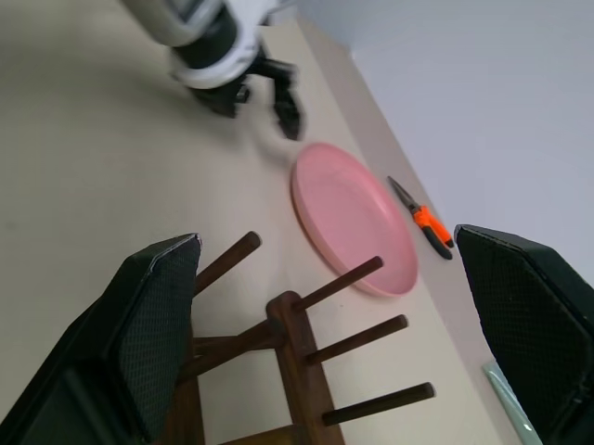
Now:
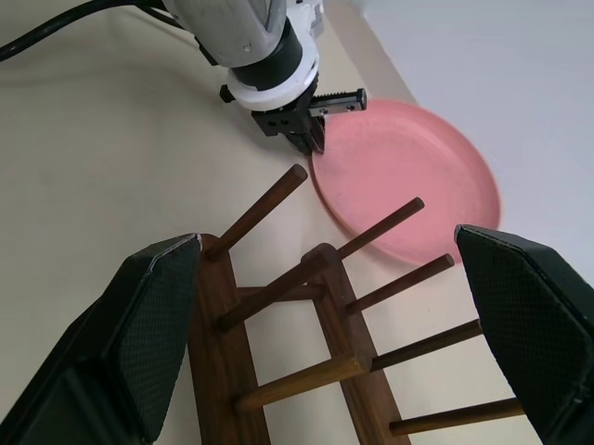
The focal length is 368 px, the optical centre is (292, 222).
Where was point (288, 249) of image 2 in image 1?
[253, 296]
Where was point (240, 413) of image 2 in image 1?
out of view
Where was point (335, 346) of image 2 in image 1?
[293, 396]
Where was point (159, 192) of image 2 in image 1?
[125, 239]
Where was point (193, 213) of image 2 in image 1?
hidden
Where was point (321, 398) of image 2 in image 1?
out of view
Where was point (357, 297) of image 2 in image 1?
[318, 347]
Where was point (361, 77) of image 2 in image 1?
[344, 118]
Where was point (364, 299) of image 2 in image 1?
[324, 351]
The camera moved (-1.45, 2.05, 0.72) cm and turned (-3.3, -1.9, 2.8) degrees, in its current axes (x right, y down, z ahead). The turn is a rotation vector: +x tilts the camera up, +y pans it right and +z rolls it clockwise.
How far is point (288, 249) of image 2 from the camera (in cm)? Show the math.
Same point in image 1: (253, 296)
Lens distortion: small
Corrected for the turn = (253, 296) rotated by (3.3, 1.9, -2.8) degrees = (269, 275)
Shift in y = 275 - 249 = 26 px
Pixels from centre = 275 - 222 = 53 px
Depth = (focal length × move down - pixels from centre × move ahead) / shift = (368 × 2.05 - 53 × 0.72) / 26 = (754.4 - 38.16) / 26 = 716.24 / 26 = 27.5 cm
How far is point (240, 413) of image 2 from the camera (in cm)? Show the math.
Same point in image 1: out of view, so can't triangulate
Depth by eye ≈ 16.7 cm
